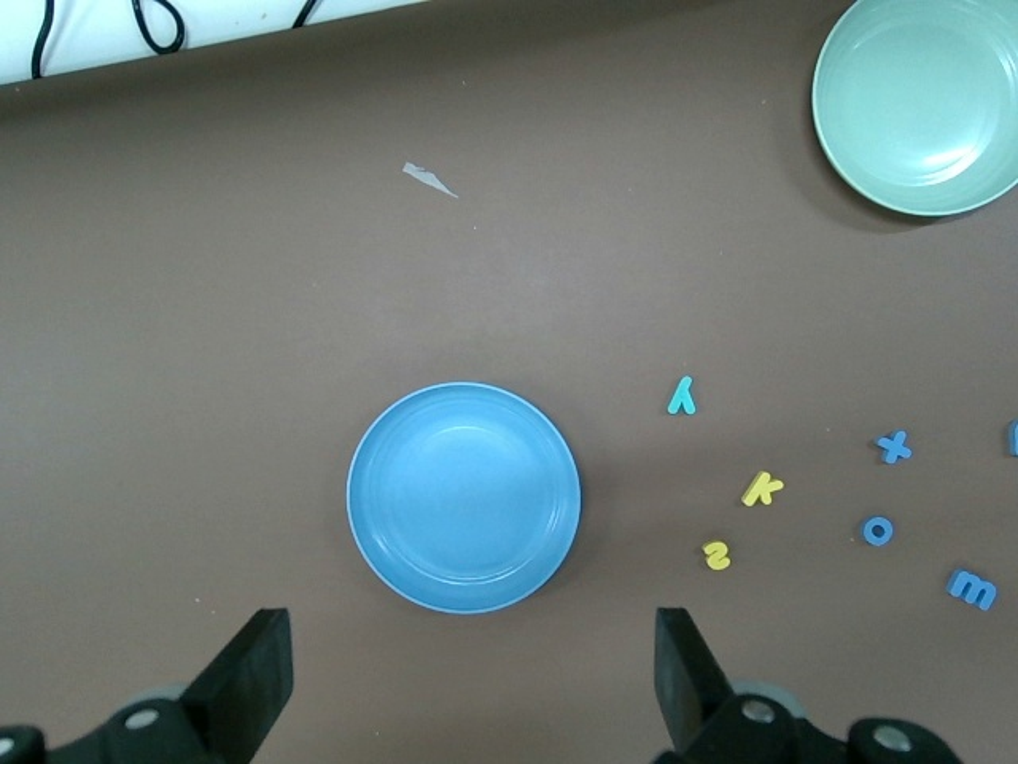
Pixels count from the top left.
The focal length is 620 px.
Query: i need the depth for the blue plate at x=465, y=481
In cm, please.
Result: In camera coordinates, the blue plate at x=465, y=481 has a depth of 53.8 centimetres.
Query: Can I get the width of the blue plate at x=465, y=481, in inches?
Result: To fit around the blue plate at x=465, y=481, the fingers should spread 7.8 inches.
